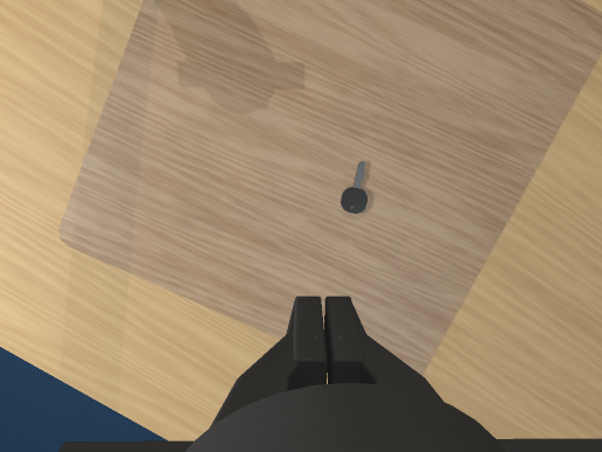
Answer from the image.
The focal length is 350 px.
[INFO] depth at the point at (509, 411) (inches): 14.9
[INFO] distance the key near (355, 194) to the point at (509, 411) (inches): 11.4
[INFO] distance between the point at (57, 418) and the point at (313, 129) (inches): 69.0
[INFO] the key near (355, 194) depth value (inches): 13.2
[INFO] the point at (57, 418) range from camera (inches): 58.0
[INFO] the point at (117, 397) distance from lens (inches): 15.1
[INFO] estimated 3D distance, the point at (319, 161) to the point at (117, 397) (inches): 13.0
